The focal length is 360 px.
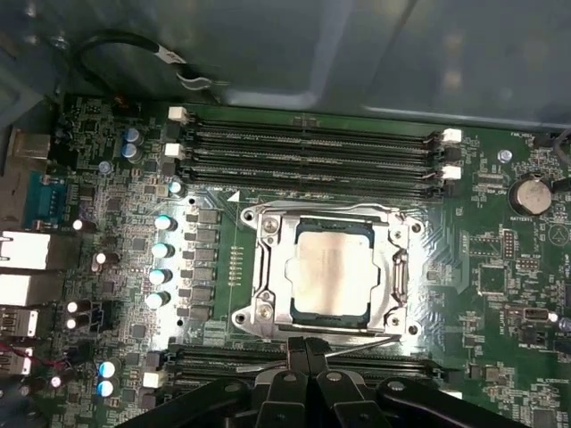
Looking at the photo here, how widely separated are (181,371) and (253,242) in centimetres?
7.7

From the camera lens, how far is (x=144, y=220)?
19.5 centimetres

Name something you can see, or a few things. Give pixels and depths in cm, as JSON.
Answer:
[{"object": "round coin battery", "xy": [533, 193], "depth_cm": 19.8}, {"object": "cpu cover", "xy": [268, 276], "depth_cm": 18.9}]

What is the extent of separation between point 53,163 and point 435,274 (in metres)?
0.213

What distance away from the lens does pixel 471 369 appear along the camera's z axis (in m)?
0.191

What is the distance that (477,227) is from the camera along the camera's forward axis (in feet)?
0.659

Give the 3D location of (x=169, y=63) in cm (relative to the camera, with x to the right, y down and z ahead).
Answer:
(-5.4, -7.4, 16.8)

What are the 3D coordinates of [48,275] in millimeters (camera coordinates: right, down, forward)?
(-117, 29, 175)

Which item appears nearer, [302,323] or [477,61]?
[477,61]

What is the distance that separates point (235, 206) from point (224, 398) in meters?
0.114

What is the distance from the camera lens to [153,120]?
20.2 cm

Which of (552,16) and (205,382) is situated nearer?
(552,16)

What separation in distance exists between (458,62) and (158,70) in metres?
0.139

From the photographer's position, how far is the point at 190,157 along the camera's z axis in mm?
188

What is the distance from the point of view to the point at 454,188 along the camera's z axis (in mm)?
185

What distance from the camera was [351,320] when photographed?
0.189 m

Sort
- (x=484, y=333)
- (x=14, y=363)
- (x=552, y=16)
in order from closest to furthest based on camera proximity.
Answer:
1. (x=552, y=16)
2. (x=14, y=363)
3. (x=484, y=333)

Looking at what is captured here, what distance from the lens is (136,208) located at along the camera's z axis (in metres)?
0.195
